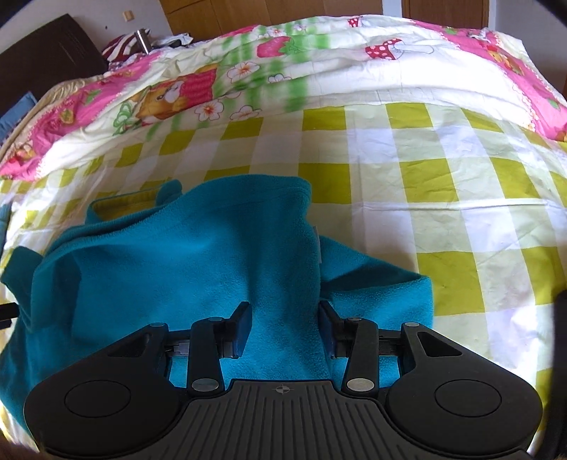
I need to know which is nearer the camera, the spot at pixel (90, 331) or the spot at pixel (211, 130). The spot at pixel (90, 331)
distance the spot at pixel (90, 331) and the spot at pixel (385, 352)
Answer in centimetres. Roughly 21.1 cm
The spot at pixel (335, 247) — depth in centimetres? Roughly 18.8 cm
Report the point-to-point distance between the spot at pixel (260, 69) and the spot at pixel (335, 247). Answer in centimetres. Roughly 38.3 cm
Length of the straight line joining the spot at pixel (211, 130) and the spot at pixel (367, 268) in centimetres? Roughly 30.2 cm
Give the depth of the spot at pixel (269, 99) relative to the camera. Answer in centimetres. Roughly 36.2 cm
Depth to the spot at pixel (385, 352), please. Answer in centimetres. Roughly 8.6 cm
From the viewpoint of this shot, is the spot at pixel (367, 268) under 30 cm away? Yes
